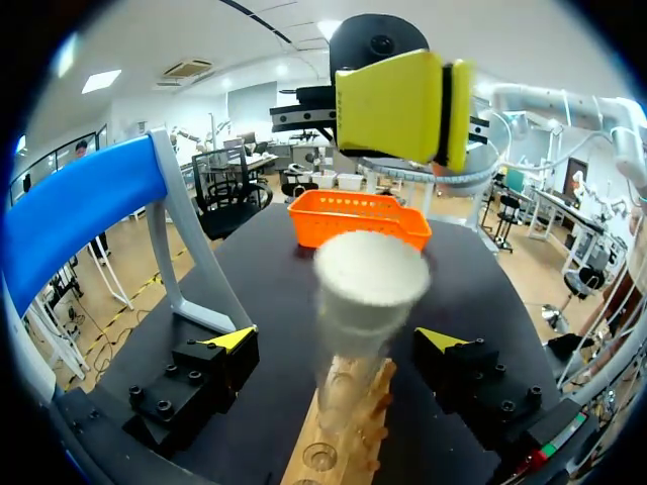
How far away from the viewer does the spot at pixel (489, 308) sit? A rough figure will do. Answer in a sentence.
The spot at pixel (489, 308) sits about 30 cm away.
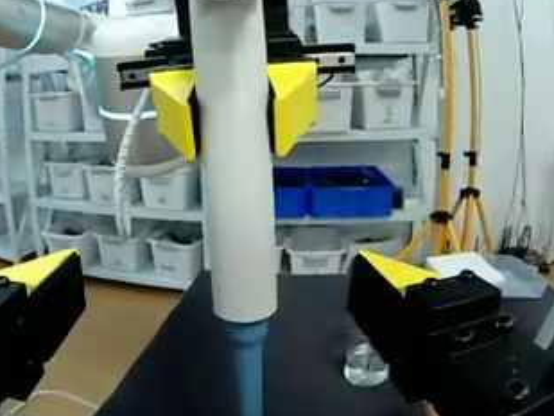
How far away from the viewer does the spot at pixel (251, 33) sit? A rough figure will do. Answer in a sentence.
The spot at pixel (251, 33) sits about 11 cm away.
